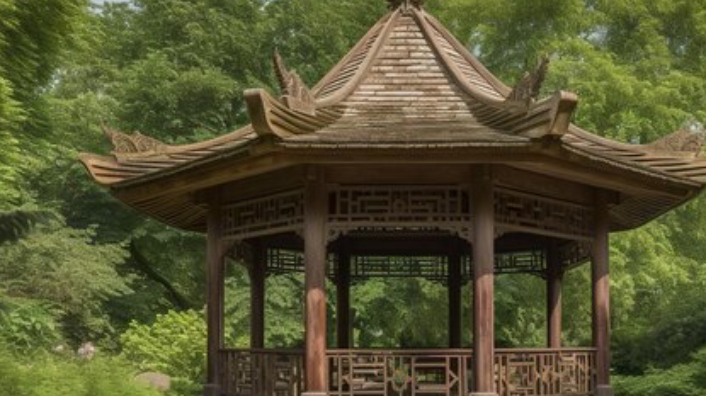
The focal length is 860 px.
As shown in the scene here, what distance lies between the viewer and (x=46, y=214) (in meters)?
5.83

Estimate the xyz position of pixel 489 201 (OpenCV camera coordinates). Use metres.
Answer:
(1.61, 0.04, 10.04)

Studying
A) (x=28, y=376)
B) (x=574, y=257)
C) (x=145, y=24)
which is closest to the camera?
(x=28, y=376)

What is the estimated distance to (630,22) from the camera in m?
24.9

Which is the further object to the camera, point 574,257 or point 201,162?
point 574,257

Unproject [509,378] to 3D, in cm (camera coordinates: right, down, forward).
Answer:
(194, 224, 1047)

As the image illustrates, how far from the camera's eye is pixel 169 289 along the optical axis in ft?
95.5

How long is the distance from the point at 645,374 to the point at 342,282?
7.89m

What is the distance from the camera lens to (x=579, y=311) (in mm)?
23295

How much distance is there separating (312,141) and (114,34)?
23.9 meters

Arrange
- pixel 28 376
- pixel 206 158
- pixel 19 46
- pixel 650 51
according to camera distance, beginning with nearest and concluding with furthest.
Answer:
pixel 28 376, pixel 206 158, pixel 19 46, pixel 650 51

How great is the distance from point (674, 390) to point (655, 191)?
6.65m

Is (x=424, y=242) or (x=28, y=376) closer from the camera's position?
(x=28, y=376)

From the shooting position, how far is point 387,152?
9329 mm

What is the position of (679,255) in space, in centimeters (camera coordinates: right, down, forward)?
(910, 161, 2330)

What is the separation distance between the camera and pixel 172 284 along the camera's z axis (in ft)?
95.0

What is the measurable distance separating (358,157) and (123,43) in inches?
912

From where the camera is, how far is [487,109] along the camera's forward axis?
10274mm

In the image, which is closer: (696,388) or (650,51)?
(696,388)

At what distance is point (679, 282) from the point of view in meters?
22.6

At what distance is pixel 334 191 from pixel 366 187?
1.30 feet

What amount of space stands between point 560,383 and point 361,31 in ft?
63.2

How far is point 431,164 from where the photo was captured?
9.82 metres
